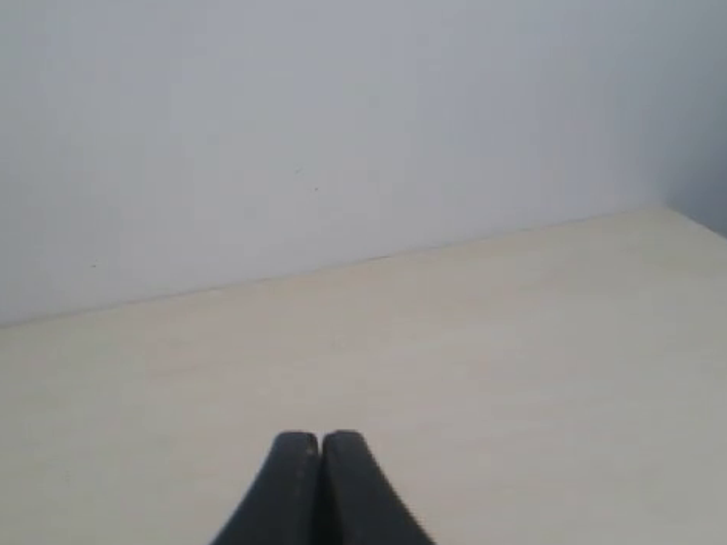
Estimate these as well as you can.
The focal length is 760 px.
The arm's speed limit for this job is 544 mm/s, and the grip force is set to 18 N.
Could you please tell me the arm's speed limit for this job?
The arm's speed limit for this job is 544 mm/s.
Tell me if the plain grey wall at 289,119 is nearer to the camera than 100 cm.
Yes
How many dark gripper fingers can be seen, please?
Two fingers.
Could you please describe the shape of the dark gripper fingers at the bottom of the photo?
They are narrow at the tips and widen towards the bottom edge of the photo.
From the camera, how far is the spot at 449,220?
Around 70.9 cm.
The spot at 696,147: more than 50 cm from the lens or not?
Yes
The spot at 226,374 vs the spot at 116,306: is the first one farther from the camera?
No
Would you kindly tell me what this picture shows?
It shows a bare, pale beige surface bordered by plain greyish walls, with the dark tips of a gripper at the bottom edge.
